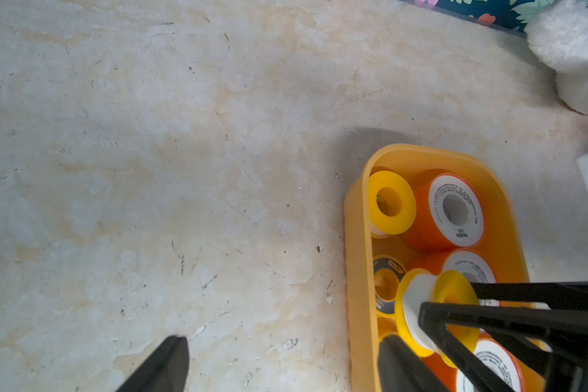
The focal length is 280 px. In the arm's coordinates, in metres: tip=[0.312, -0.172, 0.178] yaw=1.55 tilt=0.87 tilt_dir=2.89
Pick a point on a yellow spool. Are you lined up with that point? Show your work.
Yellow spool: pixel (391, 197)
Spot straight below the gripper: (241, 321)
Error right in the picture ≈ 0.136 m
Error up in the picture ≈ 0.106 m
Picture right, in the arm's axes = (cos(yaw), sin(yaw)) = (cos(1.55), sin(1.55)) = (0.021, 1.000)
Picture up, in the arm's axes = (-sin(yaw), cos(yaw)) = (-1.000, 0.021)
Move = error right · picture right + error up · picture up = 0.136 · (0.021, 1.000) + 0.106 · (-1.000, 0.021) = (-0.103, 0.138) m
New position = tip + move = (0.312, -0.172) + (-0.103, 0.138) = (0.209, -0.034) m
Length of the move = √((-0.103)² + 0.138²) = 0.172 m
Lined up (within 0.02 m)? 0.172 ≥ 0.02, so no
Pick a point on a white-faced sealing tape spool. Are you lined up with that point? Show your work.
White-faced sealing tape spool: pixel (490, 353)
Spot straight below the gripper: (241, 321)
Error right in the picture ≈ 0.194 m
Error up in the picture ≈ -0.021 m
Picture right, in the arm's axes = (cos(yaw), sin(yaw)) = (cos(1.55), sin(1.55)) = (0.021, 1.000)
Picture up, in the arm's axes = (-sin(yaw), cos(yaw)) = (-1.000, 0.021)
Move = error right · picture right + error up · picture up = 0.194 · (0.021, 1.000) + (-0.021) · (-1.000, 0.021) = (0.025, 0.194) m
New position = tip + move = (0.312, -0.172) + (0.025, 0.194) = (0.337, 0.022) m
Length of the move = √(0.025² + 0.194²) = 0.196 m
Lined up (within 0.02 m)? 0.196 ≥ 0.02, so no
